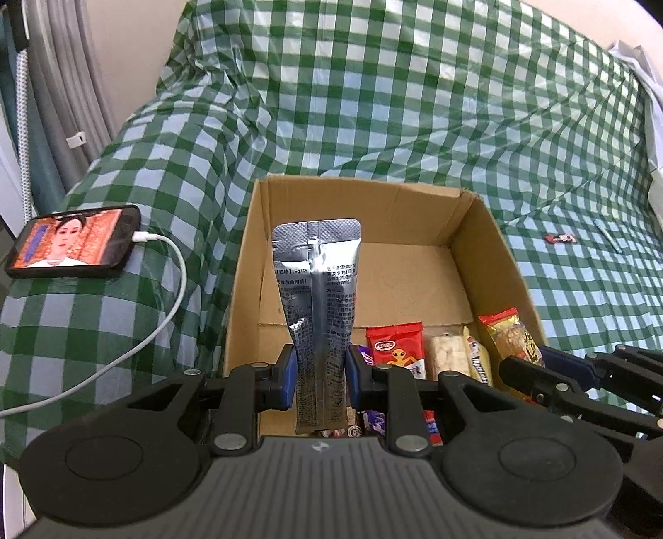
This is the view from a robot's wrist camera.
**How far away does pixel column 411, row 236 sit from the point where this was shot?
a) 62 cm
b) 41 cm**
b

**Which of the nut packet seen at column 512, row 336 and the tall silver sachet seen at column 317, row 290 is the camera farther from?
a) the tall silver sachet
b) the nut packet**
b

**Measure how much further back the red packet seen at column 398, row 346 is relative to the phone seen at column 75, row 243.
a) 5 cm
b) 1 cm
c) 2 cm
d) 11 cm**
d

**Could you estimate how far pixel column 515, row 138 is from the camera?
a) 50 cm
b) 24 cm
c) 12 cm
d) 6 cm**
a

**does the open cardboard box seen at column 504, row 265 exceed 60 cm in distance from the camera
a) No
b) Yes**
a

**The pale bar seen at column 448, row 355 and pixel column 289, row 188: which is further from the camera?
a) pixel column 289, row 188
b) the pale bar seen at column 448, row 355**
a

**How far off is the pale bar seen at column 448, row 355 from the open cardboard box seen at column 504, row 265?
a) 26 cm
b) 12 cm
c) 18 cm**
b

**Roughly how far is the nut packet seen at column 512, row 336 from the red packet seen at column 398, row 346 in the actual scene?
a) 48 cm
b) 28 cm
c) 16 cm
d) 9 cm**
c

